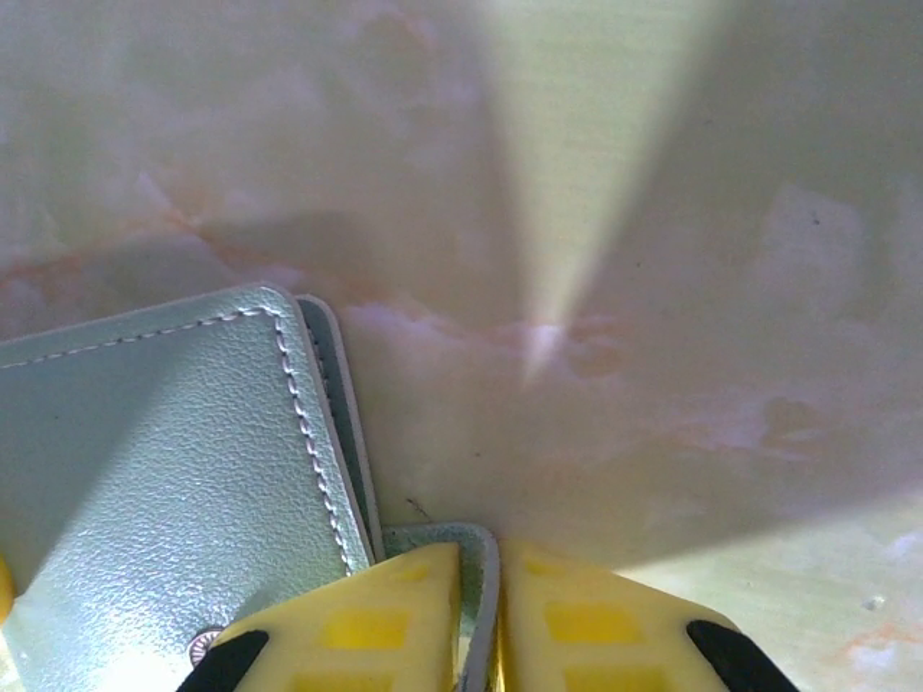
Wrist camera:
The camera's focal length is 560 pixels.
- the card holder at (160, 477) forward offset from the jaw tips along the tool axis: 0.3 inches
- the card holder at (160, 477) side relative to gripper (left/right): left
